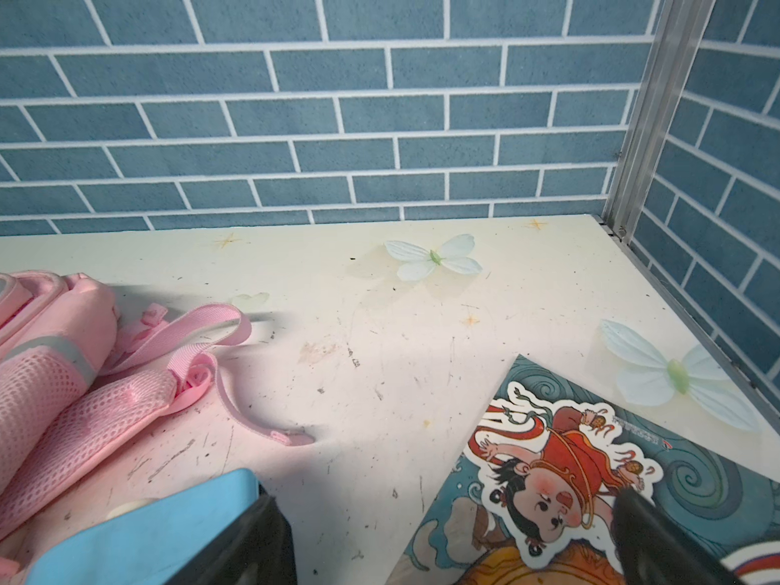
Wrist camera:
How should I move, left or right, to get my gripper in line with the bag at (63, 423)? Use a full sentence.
To grasp the bag at (63, 423), the jaws have to slide left.
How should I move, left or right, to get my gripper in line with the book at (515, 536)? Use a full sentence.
To grasp the book at (515, 536), the jaws have to slide right.
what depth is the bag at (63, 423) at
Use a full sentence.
The distance between the lens and the bag at (63, 423) is 20.6 cm.
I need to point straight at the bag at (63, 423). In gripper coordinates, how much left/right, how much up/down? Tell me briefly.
Shift 22.8 cm to the left and 6.0 cm down.
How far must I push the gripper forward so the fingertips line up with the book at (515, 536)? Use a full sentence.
Only counting the approach direction, the book at (515, 536) is forward of the fingertip plane by 4.4 cm.
